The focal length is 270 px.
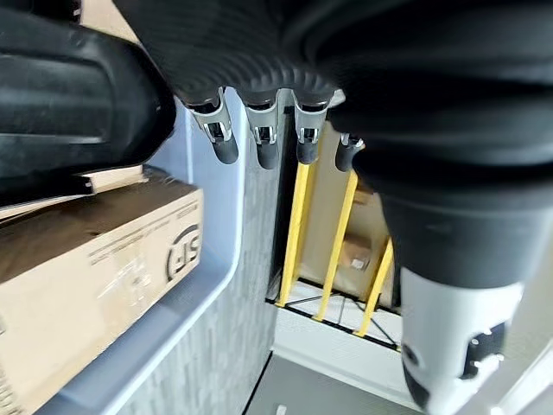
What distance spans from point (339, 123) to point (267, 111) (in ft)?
0.254

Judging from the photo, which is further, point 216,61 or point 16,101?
point 16,101

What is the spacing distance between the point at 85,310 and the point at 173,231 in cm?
10.7

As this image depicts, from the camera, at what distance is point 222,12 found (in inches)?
2.44

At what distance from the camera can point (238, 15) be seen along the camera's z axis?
0.062m

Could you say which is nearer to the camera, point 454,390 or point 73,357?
point 454,390

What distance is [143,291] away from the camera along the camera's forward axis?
25.6 cm

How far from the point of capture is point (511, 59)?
45 mm

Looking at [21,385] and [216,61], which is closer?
[216,61]

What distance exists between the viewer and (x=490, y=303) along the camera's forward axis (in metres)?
0.063

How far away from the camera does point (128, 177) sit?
0.935 feet

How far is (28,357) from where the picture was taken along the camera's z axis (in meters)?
0.176

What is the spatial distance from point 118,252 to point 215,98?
17.9 cm

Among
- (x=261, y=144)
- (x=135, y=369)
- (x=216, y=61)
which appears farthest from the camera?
(x=135, y=369)

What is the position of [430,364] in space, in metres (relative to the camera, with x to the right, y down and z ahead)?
(0.040, 0.038, 0.074)

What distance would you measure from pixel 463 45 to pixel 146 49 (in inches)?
3.12

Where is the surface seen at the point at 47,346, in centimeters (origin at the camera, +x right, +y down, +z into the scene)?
(-16.2, 8.5, 18.6)

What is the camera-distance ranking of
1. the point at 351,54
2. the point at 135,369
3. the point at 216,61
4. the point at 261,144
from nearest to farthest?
1. the point at 351,54
2. the point at 216,61
3. the point at 261,144
4. the point at 135,369

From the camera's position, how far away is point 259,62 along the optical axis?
75mm

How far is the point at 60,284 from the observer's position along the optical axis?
0.187m

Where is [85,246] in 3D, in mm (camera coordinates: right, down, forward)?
(-145, 18, 200)

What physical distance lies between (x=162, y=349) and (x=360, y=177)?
301 millimetres

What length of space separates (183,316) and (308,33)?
0.331m
